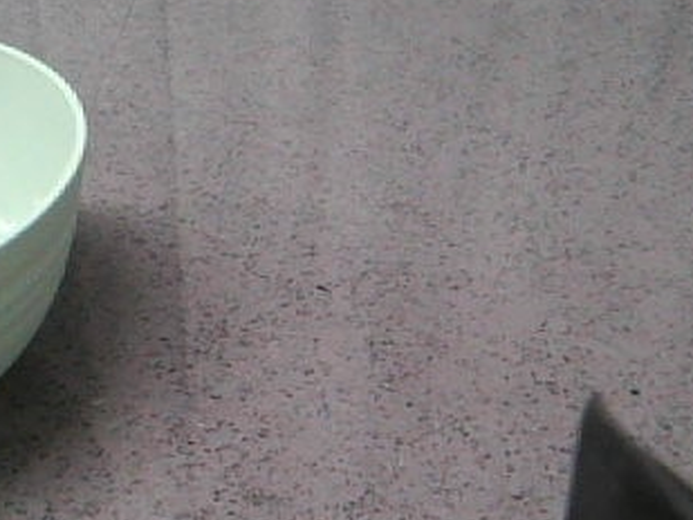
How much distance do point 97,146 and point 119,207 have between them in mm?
58

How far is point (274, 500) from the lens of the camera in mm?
363

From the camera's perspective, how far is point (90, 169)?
0.528m

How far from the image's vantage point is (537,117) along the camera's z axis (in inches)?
23.24

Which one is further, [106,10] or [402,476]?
[106,10]

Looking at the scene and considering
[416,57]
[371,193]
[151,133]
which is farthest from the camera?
[416,57]

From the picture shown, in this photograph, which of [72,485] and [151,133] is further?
[151,133]

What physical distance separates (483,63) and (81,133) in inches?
13.43

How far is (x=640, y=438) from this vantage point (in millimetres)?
398

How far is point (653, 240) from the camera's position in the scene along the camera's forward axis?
0.499 meters

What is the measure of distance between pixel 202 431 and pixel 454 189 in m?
0.198

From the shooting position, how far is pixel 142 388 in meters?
0.403

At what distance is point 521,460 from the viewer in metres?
0.385

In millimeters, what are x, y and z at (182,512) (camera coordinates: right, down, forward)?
(-53, 81, 357)

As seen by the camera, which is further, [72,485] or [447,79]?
[447,79]

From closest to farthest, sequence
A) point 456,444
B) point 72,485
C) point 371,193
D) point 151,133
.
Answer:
point 72,485 < point 456,444 < point 371,193 < point 151,133

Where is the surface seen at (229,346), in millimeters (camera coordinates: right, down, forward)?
(-45, 33, 425)

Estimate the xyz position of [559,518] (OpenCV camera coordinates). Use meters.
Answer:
(0.068, 0.083, 0.365)

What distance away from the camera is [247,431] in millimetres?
388

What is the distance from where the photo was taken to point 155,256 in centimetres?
47.1

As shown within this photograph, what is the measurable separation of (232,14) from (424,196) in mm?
236

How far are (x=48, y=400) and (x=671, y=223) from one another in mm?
287

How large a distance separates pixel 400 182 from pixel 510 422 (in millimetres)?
164
